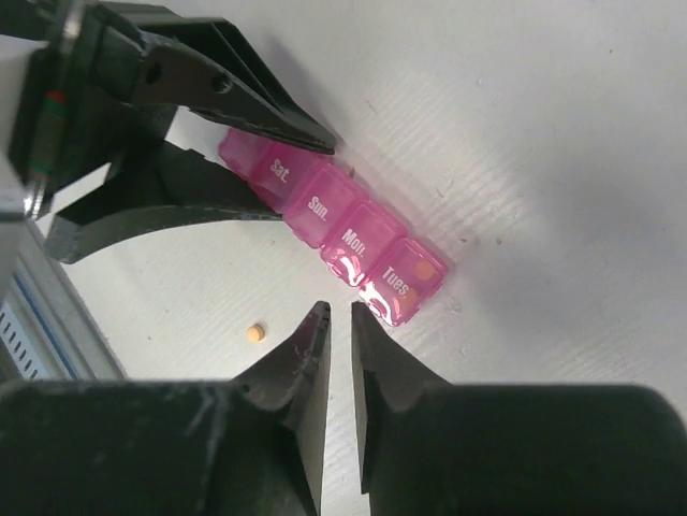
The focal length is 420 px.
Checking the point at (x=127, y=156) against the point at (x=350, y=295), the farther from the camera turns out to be the point at (x=350, y=295).
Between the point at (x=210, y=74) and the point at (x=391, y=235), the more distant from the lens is the point at (x=391, y=235).
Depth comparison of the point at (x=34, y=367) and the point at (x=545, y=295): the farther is the point at (x=34, y=367).
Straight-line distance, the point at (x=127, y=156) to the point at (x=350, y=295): 0.131 m.
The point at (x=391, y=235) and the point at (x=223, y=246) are 0.121 m apart.
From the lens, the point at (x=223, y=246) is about 0.270 m away.
